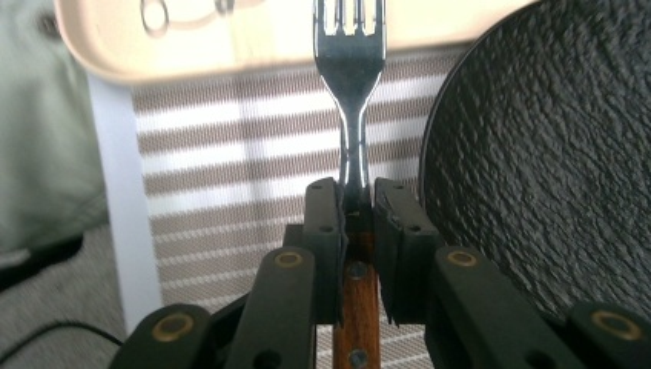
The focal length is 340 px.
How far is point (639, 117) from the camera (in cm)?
19.5
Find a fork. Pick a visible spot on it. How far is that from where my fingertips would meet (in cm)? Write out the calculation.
Where the fingertips would meet: at (351, 203), depth ≈ 11.2 cm
Fork: at (349, 54), depth ≈ 10.8 cm
Ahead = object depth - fingertip depth = 10.8 - 11.2 = -0.4 cm
Right of the fingertips ≈ -0.1 cm
Down from the fingertips ≈ -4.9 cm
Distance = √(ahead² + right² + down²) = √((-0.4)² + (-0.1)² + (-4.9)²) = 4.9 cm
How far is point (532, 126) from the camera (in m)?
0.188
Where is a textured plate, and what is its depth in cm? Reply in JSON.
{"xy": [536, 157], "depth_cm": 18.9}
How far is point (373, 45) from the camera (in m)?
0.108
